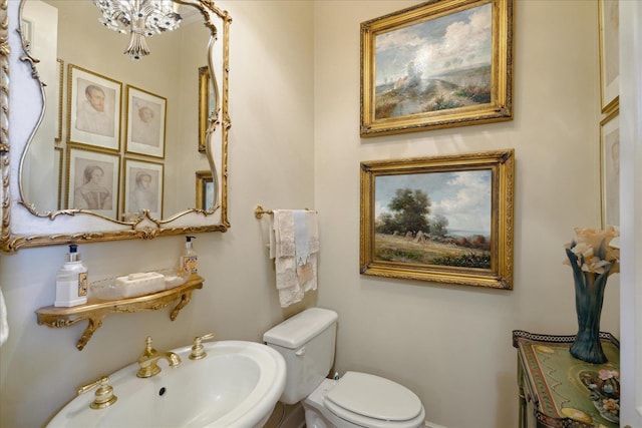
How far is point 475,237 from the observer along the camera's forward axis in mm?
1540

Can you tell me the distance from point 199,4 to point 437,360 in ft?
6.84

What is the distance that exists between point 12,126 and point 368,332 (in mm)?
1826

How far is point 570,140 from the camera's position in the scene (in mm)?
1357

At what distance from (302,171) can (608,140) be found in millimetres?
1457

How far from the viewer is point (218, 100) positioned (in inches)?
49.7

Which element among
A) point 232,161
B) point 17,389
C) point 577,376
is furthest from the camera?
point 232,161

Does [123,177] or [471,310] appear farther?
[471,310]

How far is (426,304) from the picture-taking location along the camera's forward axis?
1.67m

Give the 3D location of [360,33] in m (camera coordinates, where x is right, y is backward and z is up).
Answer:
(0.25, -1.83, 1.14)

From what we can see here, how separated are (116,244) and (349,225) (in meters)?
1.27

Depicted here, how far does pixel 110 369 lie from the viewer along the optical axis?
951mm

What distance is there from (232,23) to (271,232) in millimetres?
1015

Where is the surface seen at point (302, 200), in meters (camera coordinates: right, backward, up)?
(-0.12, -1.86, 0.08)

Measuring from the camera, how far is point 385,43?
176 cm

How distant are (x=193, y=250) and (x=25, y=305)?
0.48 m

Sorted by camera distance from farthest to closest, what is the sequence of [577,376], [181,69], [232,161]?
[232,161] → [181,69] → [577,376]

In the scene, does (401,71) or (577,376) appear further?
(401,71)

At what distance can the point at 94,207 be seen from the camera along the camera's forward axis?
89cm

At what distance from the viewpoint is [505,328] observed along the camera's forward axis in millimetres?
1479

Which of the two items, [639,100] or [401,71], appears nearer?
[639,100]

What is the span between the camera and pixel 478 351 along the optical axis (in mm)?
1536

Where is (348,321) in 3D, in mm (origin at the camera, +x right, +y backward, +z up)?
(181, -1905, -705)
